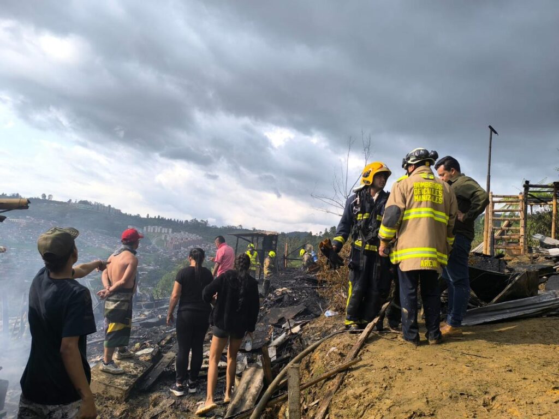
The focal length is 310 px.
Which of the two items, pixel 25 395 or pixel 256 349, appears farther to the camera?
pixel 256 349

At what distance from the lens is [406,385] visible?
2273 mm

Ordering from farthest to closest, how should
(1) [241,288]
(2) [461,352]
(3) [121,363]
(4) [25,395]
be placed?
(3) [121,363] → (1) [241,288] → (2) [461,352] → (4) [25,395]

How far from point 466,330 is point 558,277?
3.34 metres

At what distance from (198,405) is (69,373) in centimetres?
300

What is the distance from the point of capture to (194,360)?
4.81 m

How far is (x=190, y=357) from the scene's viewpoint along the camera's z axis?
19.3 ft

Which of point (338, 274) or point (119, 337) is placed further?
point (338, 274)

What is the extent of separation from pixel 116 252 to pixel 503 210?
13.4 metres

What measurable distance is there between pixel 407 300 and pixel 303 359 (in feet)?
4.86

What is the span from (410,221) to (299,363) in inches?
83.2

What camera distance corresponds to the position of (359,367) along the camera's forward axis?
2695 millimetres

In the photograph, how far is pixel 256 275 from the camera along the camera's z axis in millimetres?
13812

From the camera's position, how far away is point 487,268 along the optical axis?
17.3 ft

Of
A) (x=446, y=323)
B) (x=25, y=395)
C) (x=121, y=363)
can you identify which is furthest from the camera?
(x=121, y=363)

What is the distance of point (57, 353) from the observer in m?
2.04

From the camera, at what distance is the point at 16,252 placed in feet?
76.1

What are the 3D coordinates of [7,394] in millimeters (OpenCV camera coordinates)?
(-7284, 4971, 8242)

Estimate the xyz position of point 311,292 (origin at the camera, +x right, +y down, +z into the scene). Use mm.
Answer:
(988, 2533, 9352)

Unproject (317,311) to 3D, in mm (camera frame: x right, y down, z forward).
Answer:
(925, 2481, 7488)

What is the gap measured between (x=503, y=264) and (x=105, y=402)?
6.74 metres

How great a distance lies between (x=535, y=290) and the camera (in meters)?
4.56
